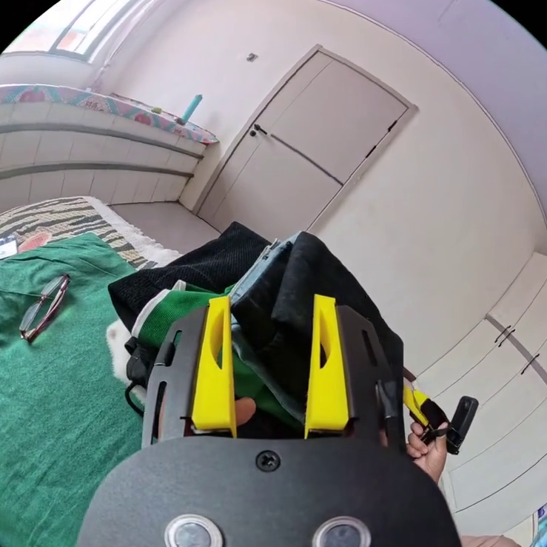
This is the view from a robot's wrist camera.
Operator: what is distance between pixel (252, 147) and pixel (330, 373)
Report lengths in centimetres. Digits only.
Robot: 207.3
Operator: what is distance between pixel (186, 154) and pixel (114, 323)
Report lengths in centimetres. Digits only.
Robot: 185.4
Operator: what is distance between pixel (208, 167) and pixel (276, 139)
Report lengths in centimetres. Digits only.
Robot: 70.3
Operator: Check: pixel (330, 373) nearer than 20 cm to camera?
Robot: Yes.
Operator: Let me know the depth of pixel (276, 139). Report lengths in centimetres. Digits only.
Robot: 168.7
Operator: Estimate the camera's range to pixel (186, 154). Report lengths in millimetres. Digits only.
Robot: 1643
